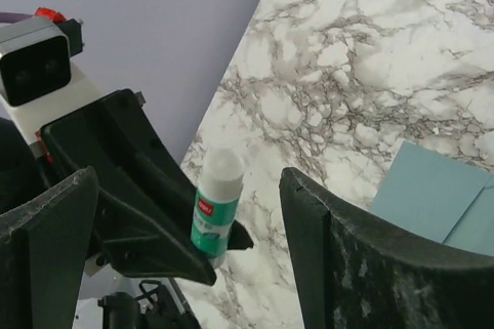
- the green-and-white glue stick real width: 0.02 m
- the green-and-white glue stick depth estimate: 0.16 m
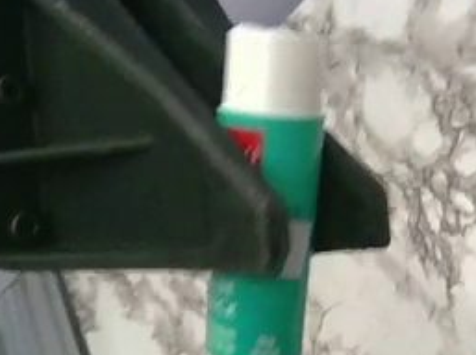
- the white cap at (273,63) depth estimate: 0.12 m
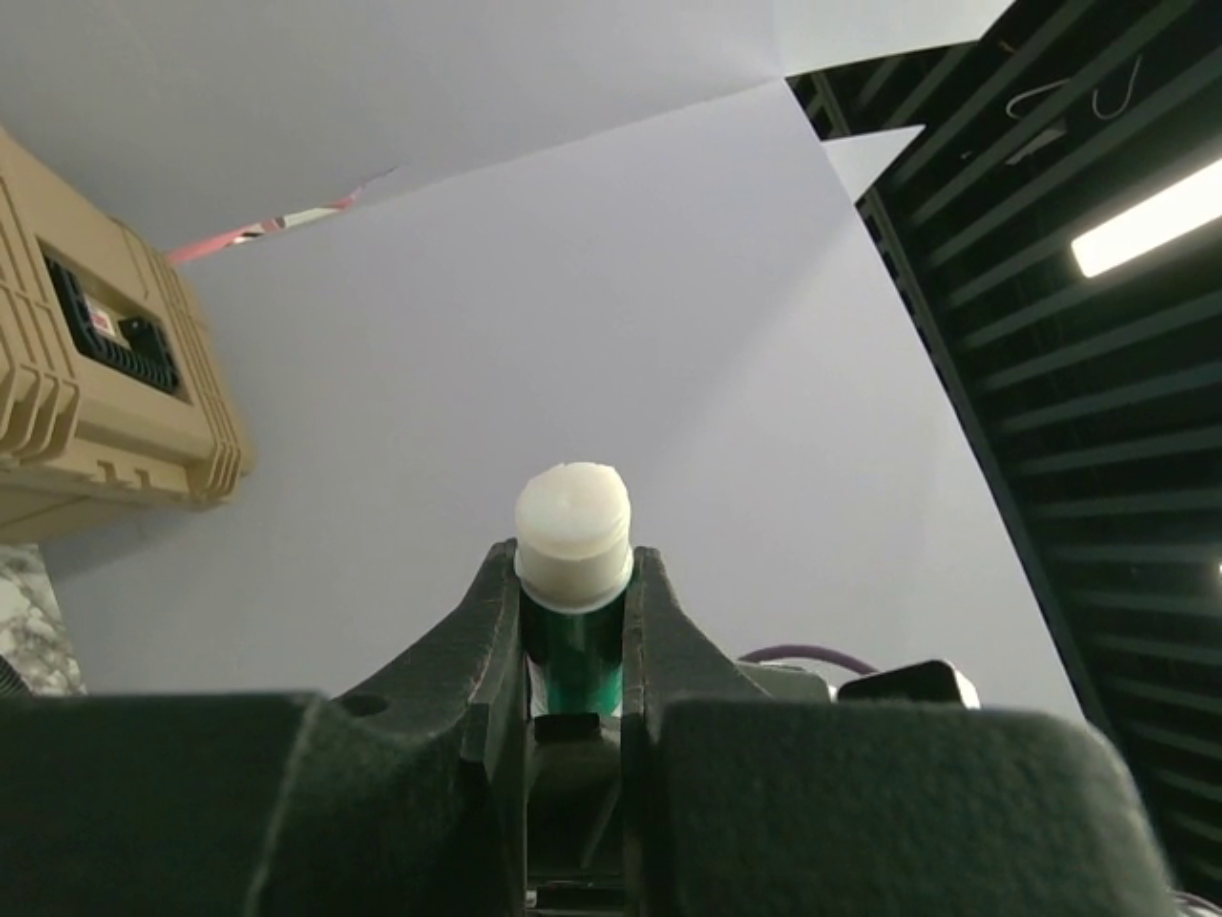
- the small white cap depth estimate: 0.11 m
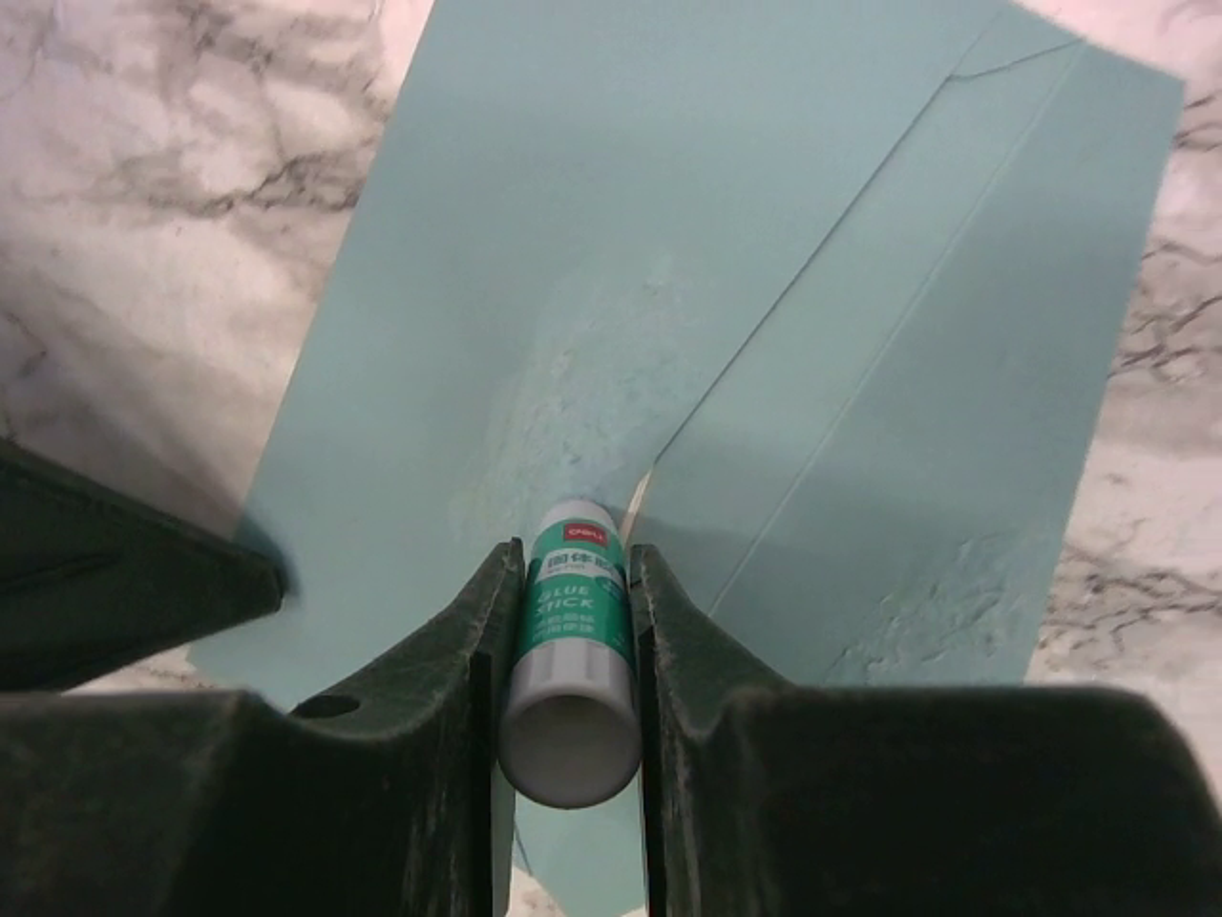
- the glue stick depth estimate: 0.10 m
